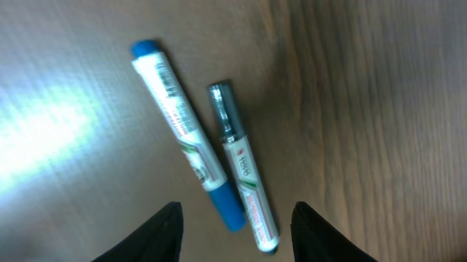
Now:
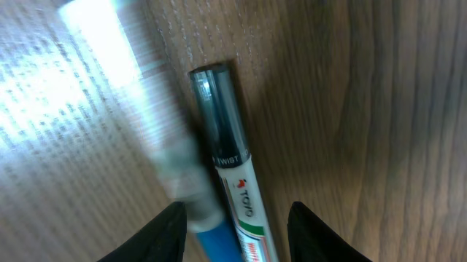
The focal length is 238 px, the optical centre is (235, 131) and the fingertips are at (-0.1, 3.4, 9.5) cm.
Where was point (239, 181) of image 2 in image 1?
[238, 151]
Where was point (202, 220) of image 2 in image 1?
[213, 181]
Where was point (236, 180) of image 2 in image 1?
[236, 150]
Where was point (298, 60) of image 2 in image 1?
[270, 77]
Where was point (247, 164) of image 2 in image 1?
[243, 139]
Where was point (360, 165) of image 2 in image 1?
[319, 140]
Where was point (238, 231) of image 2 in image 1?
[239, 189]
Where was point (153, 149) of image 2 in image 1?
[180, 135]
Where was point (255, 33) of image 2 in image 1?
[243, 65]
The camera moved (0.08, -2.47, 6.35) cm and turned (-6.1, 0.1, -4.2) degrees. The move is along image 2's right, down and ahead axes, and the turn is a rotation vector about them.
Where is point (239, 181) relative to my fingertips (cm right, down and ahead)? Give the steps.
In image 1: (238, 151)
Lens distortion: small
Corrected for the turn = (238, 151) rotated by (6.1, -0.1, 4.2) degrees = (237, 126)
Parallax in y = 126 - 181 = -55 px
Pixels from centre = 126 - 131 = -5 px
Depth = (focal length × move down - pixels from centre × move ahead) / parallax = (238 × (-2.47) - (-5) × 6.35) / (-55) = (-587.86 - (-31.75)) / (-55) = -556.11 / (-55) = 10.1 cm
Right of the camera = (x - centre x) × depth / focal length = (239 - 235) × 10.1 / 238 = 0.2 cm
Down from the camera = (y - centre y) × depth / focal length = (181 - 131) × 10.1 / 238 = 2.1 cm
Offset = (right, down, depth) - fingertips = (0.2, 2.1, 10.1) - (-0.1, 3.4, 9.5) = (0.3, -1.3, 0.6) cm
Between the fingers? maybe
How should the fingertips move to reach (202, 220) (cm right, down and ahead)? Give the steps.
In image 1: (213, 181)
Lens distortion: small
Corrected for the turn = (213, 181) rotated by (6.1, -0.1, 4.2) degrees = (210, 153)
Parallax in y = 153 - 220 = -67 px
Pixels from centre = 153 - 131 = 22 px
Depth = (focal length × move down - pixels from centre × move ahead) / parallax = (238 × (-2.47) - 22 × 6.35) / (-67) = (-587.86 - 139.7) / (-67) = -727.56 / (-67) = 10.9 cm
Right of the camera = (x - centre x) × depth / focal length = (202 - 235) × 10.9 / 238 = -1.5 cm
Down from the camera = (y - centre y) × depth / focal length = (220 - 131) × 10.9 / 238 = 4.1 cm
Offset = (right, down, depth) - fingertips = (-1.5, 4.1, 10.9) - (-0.1, 3.4, 9.5) = (-1.4, 0.7, 1.4) cm
Between the fingers? maybe
